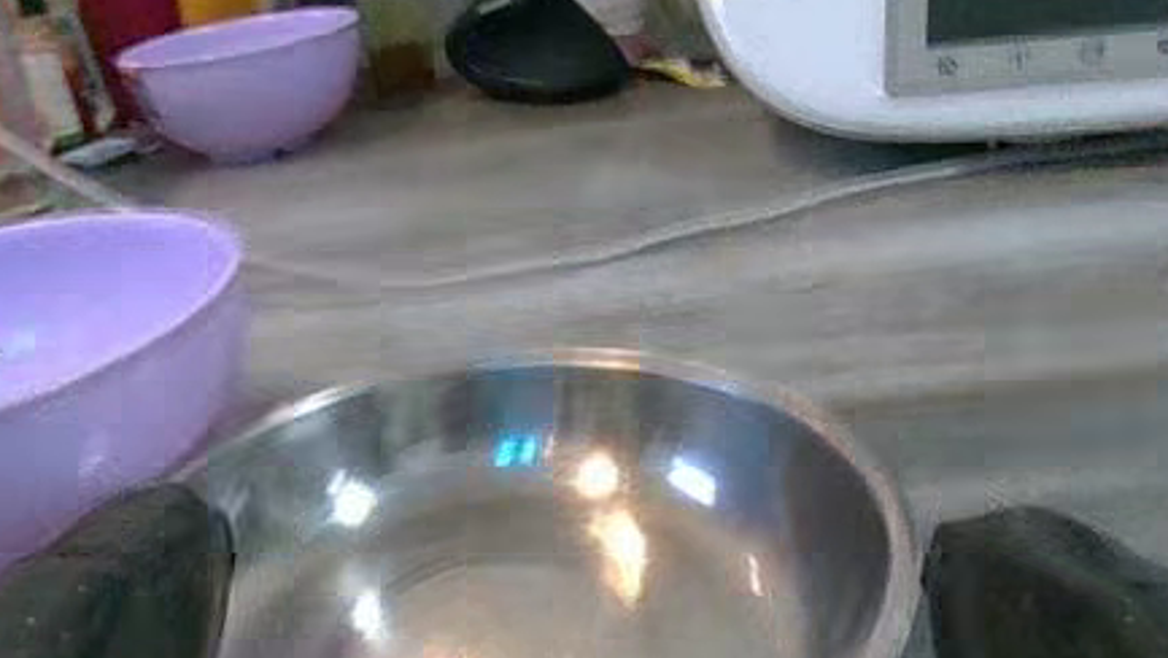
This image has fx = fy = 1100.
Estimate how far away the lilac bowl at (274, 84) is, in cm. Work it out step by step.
Actual size ≈ 11.5 cm
Edges: (148, 109), (357, 68)
Size in the image = sqrt((357 - 148)^2 + (109 - 68)^2) = 213 px
Distance from the camera = focal length * actual size / size in the image = 1100 * 11.5 / 213 = 59.4 cm
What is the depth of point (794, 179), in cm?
43.2
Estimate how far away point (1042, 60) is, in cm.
39.5
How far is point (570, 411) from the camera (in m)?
0.24
